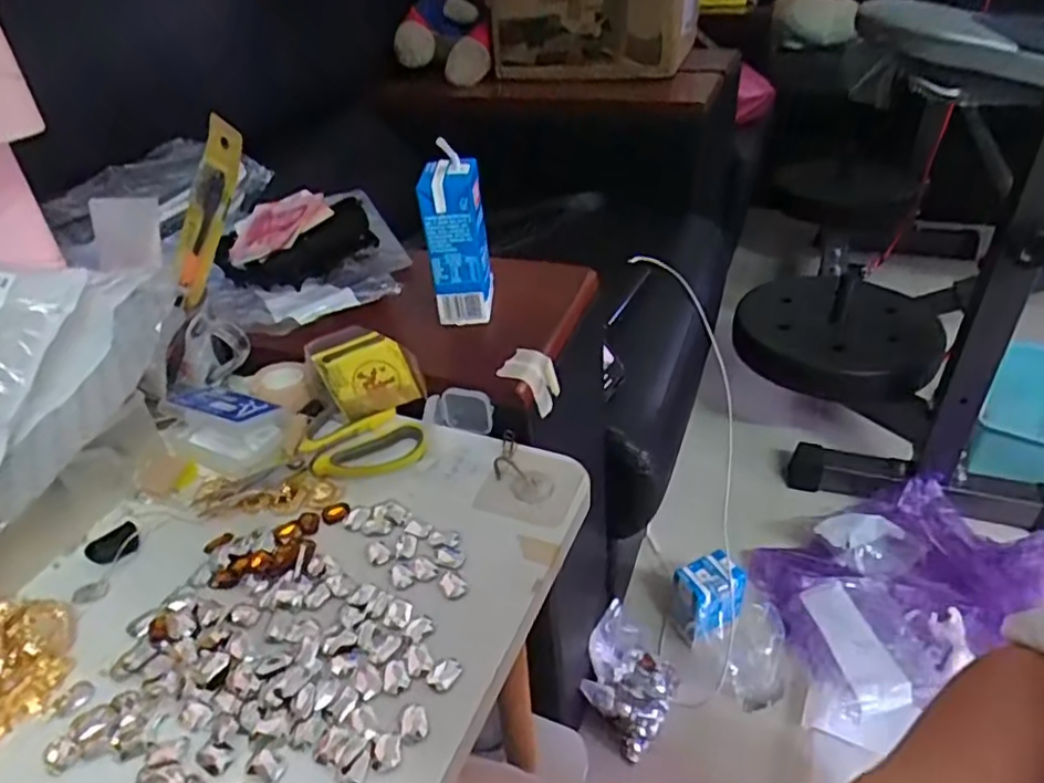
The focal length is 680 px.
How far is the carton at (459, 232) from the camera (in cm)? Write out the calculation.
Edges: (441, 137), (466, 325)
Actual size parallel to the image plane ≈ 14.0 cm
Size in the image = √((466 - 441)² + (325 - 137)²) = 190 px
Distance from the camera = focal length × actual size / size in the image = 680 × 14.0 / 190 = 50.1 cm
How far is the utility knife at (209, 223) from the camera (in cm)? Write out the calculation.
Edges: (230, 123), (184, 307)
Actual size parallel to the image plane ≈ 12.8 cm
Size in the image = √((230 - 184)² + (307 - 123)²) = 190 px
Distance from the camera = focal length × actual size / size in the image = 680 × 12.8 / 190 = 45.8 cm
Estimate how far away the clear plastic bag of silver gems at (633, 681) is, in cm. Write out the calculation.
Edges: (613, 600), (634, 763)
Actual size parallel to the image plane ≈ 19.7 cm
Size in the image = √((634 - 613)² + (763 - 600)²) = 164 px
Distance from the camera = focal length × actual size / size in the image = 680 × 19.7 / 164 = 81.7 cm
